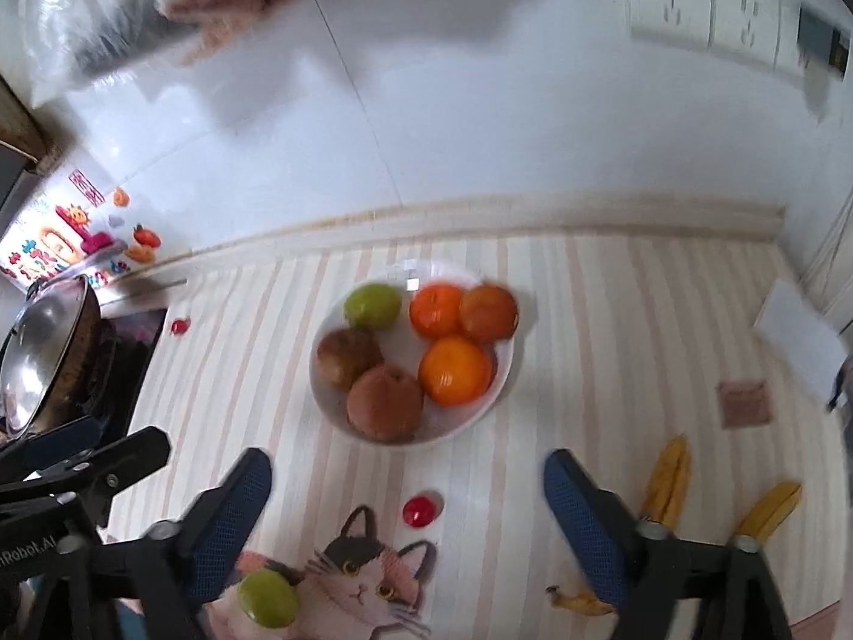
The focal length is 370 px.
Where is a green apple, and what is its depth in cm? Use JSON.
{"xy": [373, 306], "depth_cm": 37.9}
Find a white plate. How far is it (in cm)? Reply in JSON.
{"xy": [503, 375], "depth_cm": 32.7}
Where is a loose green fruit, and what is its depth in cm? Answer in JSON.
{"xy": [268, 597], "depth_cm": 27.1}
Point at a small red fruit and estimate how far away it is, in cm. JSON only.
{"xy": [418, 510], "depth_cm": 30.7}
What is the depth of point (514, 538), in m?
0.286
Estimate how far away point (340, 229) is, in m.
0.474
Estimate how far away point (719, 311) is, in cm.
31.4
